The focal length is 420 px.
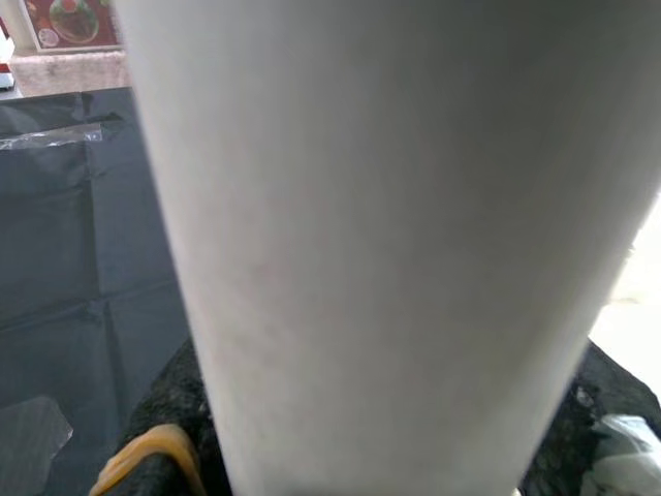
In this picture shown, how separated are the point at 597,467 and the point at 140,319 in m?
0.250

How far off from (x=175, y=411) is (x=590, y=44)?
7.2 cm

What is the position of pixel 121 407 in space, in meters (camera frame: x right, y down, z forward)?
(-0.105, 0.082, 0.208)

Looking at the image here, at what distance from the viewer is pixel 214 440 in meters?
0.067

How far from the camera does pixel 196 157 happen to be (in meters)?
0.051

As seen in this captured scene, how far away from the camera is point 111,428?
19.8cm

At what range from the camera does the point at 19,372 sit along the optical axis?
0.223m

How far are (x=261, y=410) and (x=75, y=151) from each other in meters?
0.493

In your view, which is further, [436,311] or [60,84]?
[60,84]

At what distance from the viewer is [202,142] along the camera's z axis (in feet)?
0.163

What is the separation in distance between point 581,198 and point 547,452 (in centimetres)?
4.4

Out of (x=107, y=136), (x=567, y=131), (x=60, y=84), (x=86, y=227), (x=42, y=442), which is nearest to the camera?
(x=567, y=131)

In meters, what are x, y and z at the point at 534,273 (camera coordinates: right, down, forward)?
(0.024, 0.004, 0.050)

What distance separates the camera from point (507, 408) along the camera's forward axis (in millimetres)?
60

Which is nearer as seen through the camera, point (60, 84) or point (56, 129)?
point (56, 129)

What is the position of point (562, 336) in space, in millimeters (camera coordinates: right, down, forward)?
(31, 13, 57)

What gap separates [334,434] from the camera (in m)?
0.061

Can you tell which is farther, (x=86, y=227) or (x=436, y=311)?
(x=86, y=227)

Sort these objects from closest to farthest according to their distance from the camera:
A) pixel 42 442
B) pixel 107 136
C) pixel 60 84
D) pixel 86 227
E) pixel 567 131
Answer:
pixel 567 131 < pixel 42 442 < pixel 86 227 < pixel 107 136 < pixel 60 84

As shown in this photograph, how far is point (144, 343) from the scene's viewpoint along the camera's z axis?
0.241 metres

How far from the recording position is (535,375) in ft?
0.193

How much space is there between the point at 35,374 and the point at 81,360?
22 millimetres

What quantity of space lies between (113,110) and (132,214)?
0.301 meters
